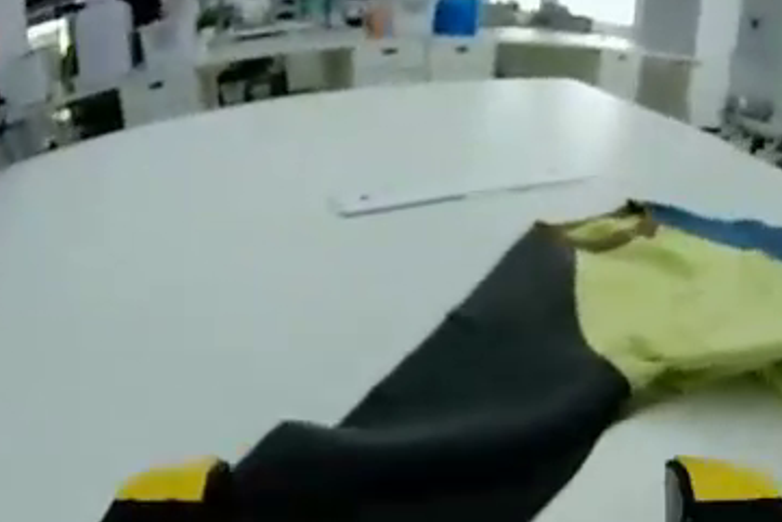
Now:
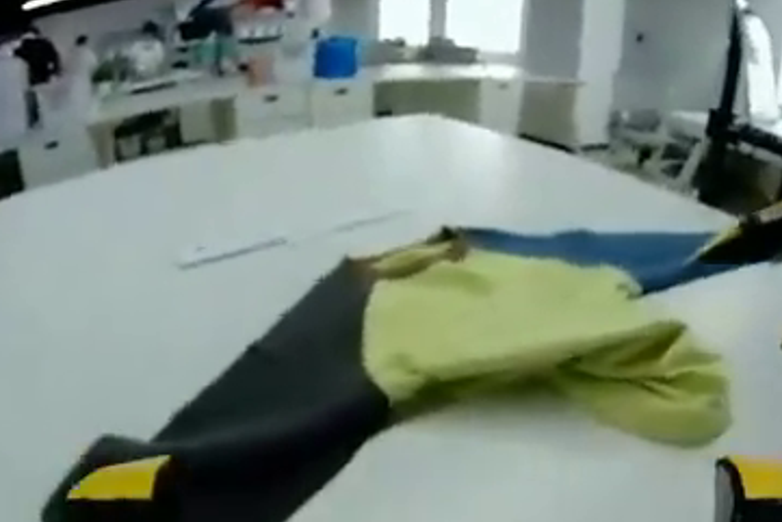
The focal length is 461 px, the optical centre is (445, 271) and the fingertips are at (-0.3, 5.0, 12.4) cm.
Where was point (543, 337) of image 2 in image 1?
[775, 334]
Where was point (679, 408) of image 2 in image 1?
out of view
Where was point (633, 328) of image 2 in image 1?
out of view
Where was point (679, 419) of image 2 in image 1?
out of view
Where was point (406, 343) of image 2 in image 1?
[634, 325]
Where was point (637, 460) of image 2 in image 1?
out of view
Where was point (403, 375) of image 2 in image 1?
[639, 362]
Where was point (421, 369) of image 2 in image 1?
[663, 357]
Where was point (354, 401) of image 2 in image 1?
[589, 386]
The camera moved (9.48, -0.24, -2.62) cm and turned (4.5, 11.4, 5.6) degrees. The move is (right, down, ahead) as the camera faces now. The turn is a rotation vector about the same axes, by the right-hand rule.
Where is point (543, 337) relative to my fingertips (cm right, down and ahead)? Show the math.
In image 1: (775, 334)
Lens distortion: too large to triangulate
Estimated depth ≈ 30.2 cm
Right of the camera ≈ 6.6 cm
Down from the camera ≈ 4.4 cm
From the fingertips = (right, down, depth) − fingertips = (6.6, 4.4, 30.2) − (-0.3, 5.0, 12.4) = (6.9, -0.6, 17.8) cm
If I closed now, would that point be between the fingertips? no
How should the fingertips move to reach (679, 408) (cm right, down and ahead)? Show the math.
In image 1: out of view, so can't triangulate
Estimated depth ≈ 25.3 cm
Right of the camera ≈ 14.6 cm
Down from the camera ≈ 8.6 cm
From the fingertips = (right, down, depth) − fingertips = (14.6, 8.6, 25.3) − (-0.3, 5.0, 12.4) = (14.9, 3.6, 12.9) cm
If I closed now, would that point be between the fingertips? no
